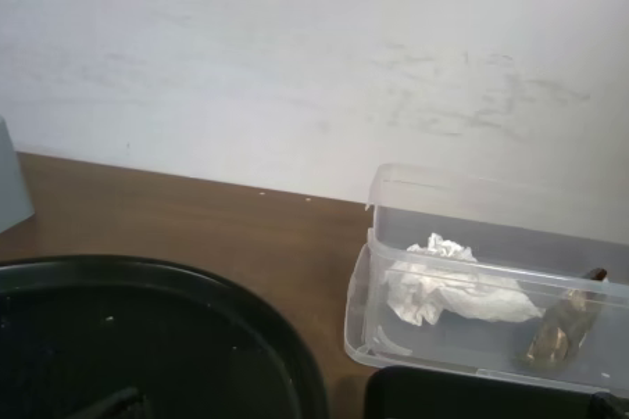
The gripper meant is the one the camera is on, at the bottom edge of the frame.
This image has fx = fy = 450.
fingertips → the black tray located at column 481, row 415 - 0.235 metres
